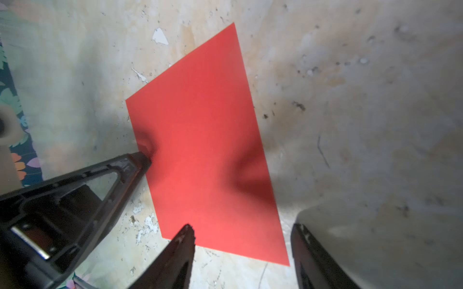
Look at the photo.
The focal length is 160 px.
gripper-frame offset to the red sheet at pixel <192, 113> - Left by 1 inch, then up by 2 inches, then forward by 2 inches
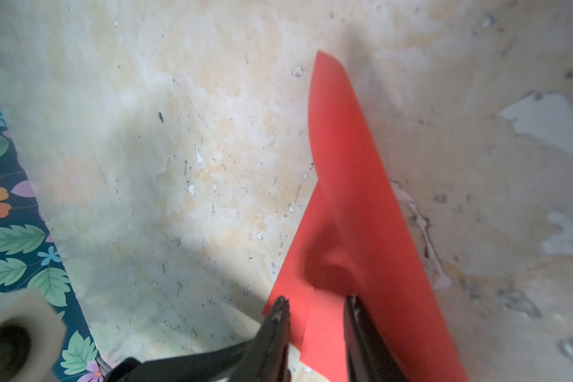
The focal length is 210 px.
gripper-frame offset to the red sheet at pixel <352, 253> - Right by 1 inch, then up by 1 inch, then forward by 0 inches
